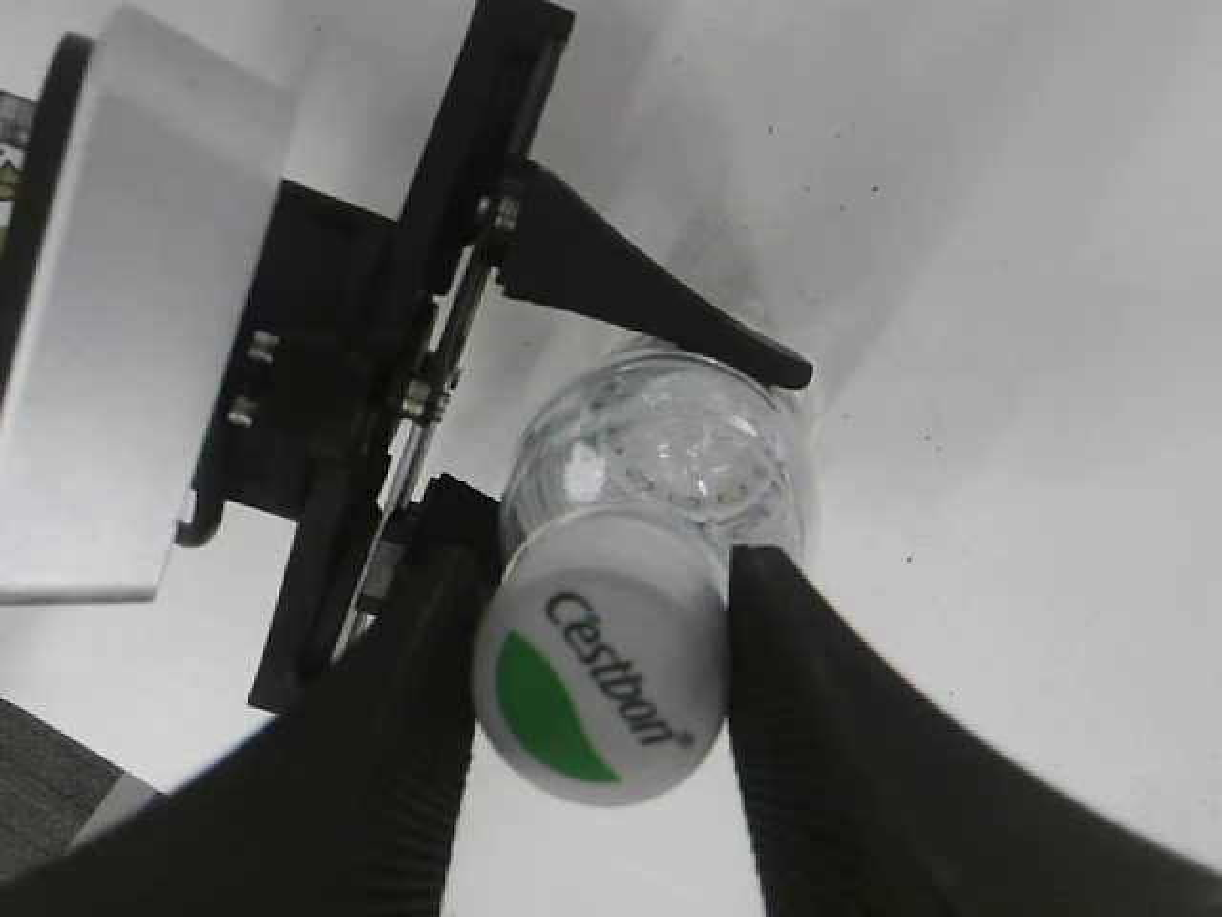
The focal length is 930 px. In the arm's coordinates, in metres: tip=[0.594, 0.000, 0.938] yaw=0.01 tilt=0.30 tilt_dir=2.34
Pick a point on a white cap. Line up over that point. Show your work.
White cap: at (602, 661)
Where the gripper would land: (606, 620)
Offset right in the image ≈ 0.003 m
Offset up in the image ≈ 0.003 m
Image right, in the arm's axes = (cos(yaw), sin(yaw)) = (cos(0.01), sin(0.01)) = (1.000, 0.010)
Image up, in the arm's axes = (-sin(yaw), cos(yaw)) = (-0.010, 1.000)
Move = offset right * image right + offset up * image up = 0.003 * (1.000, 0.010) + 0.003 * (-0.010, 1.000) = (0.003, 0.003) m
Target = tip + move = (0.594, 0.000) + (0.003, 0.003) = (0.597, 0.003) m
Distance to move = sqrt(0.003^2 + 0.003^2) = 0.004 m
Lined up before moving (within 0.02 m)? 0.004 < 0.02, so yes
